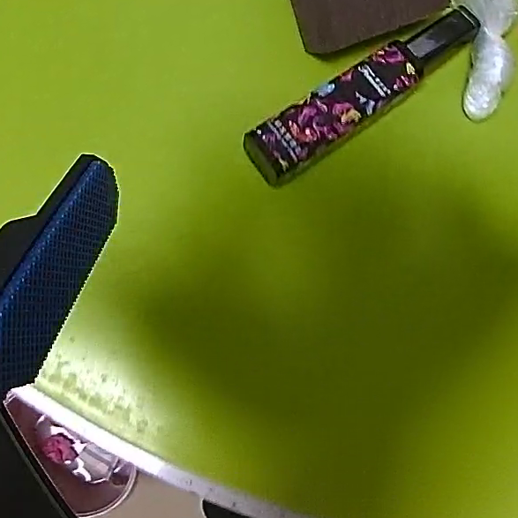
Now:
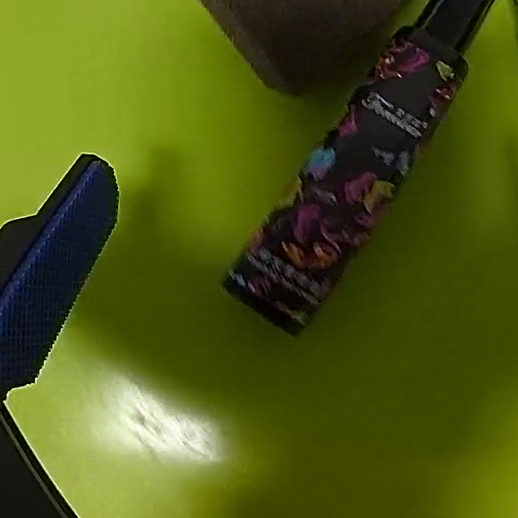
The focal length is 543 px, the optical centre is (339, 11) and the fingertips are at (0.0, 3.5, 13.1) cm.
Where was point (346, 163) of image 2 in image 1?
[338, 94]
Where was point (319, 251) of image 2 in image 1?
[308, 133]
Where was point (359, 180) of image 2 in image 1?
[343, 105]
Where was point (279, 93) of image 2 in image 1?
[311, 55]
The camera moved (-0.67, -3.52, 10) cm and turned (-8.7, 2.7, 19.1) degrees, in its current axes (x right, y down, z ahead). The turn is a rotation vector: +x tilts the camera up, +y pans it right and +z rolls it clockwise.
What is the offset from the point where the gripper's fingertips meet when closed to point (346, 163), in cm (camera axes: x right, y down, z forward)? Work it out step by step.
In image 1: (338, 94)
Lens distortion: small
Without the rotation = (338, 94) rotated by (8.7, -2.7, -19.1) degrees = (326, 12)
Disparity in y = 12 − 163 = -151 px
Pixels from centre = 12 − 11 = 1 px
Depth = (focal length × move down − pixels from centre × move ahead) ÷ disparity = (543 × (-3.52) − 1 × 10) ÷ (-151) = (-1911.36 − 10) ÷ (-151) = -1921.36 ÷ (-151) = 12.7 cm
Right of the camera = (x − centre x) × depth ÷ focal length = (346 − 339) × 12.7 ÷ 543 = 0.2 cm
Down from the camera = (y − centre y) × depth ÷ focal length = (163 − 11) × 12.7 ÷ 543 = 3.6 cm
Offset = (right, down, depth) − fingertips = (0.2, 3.6, 12.7) − (0.0, 3.5, 13.1) = (0.2, 0.1, -0.4) cm
Is that point where the fingertips would close? yes
